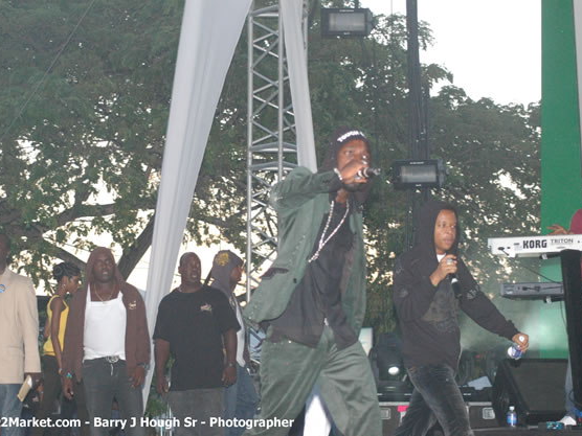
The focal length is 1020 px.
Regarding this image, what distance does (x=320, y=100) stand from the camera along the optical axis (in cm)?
1770

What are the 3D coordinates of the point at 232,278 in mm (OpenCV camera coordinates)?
(-509, 532, 8975)

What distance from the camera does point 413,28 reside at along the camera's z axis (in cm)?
1378

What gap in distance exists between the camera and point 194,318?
7467 millimetres

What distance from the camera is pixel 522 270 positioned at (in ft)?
82.1

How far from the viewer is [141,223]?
18228 millimetres

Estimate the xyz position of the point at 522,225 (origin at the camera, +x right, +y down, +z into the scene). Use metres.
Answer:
(5.18, 0.16, 22.92)

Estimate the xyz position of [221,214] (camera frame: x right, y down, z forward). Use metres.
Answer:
(-1.31, -0.06, 19.28)

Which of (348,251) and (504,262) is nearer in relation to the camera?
(348,251)

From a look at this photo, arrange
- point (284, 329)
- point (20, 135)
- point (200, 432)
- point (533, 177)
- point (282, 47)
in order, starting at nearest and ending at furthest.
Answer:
point (284, 329), point (200, 432), point (282, 47), point (20, 135), point (533, 177)

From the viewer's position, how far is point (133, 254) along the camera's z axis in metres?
19.1

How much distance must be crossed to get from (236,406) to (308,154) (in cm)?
259

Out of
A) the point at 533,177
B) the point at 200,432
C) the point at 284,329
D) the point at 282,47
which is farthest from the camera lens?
the point at 533,177

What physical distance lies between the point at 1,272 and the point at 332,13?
634 cm

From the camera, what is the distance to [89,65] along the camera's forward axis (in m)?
17.9

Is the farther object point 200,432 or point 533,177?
point 533,177

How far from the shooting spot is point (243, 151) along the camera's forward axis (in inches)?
694

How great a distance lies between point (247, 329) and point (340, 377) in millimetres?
4552

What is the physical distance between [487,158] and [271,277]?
730 inches

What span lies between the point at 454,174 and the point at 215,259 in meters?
13.0

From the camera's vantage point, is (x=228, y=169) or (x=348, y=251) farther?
(x=228, y=169)

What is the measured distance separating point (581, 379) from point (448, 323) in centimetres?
186

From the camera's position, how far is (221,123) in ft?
59.0
